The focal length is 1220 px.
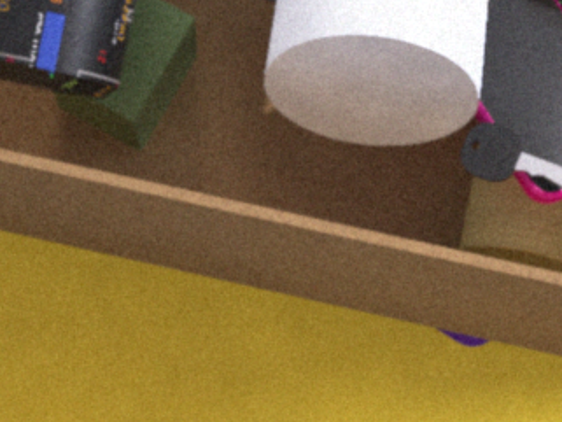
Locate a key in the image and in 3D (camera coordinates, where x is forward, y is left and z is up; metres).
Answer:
(505,156), at (0.535, -0.097, 0.024)

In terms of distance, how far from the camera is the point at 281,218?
452 millimetres

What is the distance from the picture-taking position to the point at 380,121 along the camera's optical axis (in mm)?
522

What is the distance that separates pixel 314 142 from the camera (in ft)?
2.075

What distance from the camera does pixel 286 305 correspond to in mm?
617
